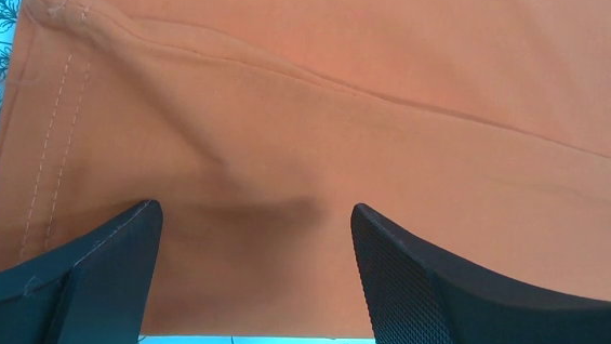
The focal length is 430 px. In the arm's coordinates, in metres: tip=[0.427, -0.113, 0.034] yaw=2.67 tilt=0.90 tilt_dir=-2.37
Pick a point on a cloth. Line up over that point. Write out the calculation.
Cloth: pixel (412, 70)
Spot straight below the gripper: (238, 205)
Error right in the image ≈ 0.080 m
Error up in the image ≈ 0.057 m
Image right, in the arm's axes = (cos(yaw), sin(yaw)) = (cos(2.67), sin(2.67)) = (-0.891, 0.454)
Image up, in the arm's axes = (-sin(yaw), cos(yaw)) = (-0.454, -0.891)
Move = error right * image right + error up * image up = 0.080 * (-0.891, 0.454) + 0.057 * (-0.454, -0.891) = (-0.097, -0.014) m
New position = tip + move = (0.427, -0.113) + (-0.097, -0.014) = (0.330, -0.127) m
Length of the move = sqrt((-0.097)^2 + (-0.014)^2) = 0.098 m
Lined up to begin with (within 0.02 m)? 0.098 >= 0.02, so no
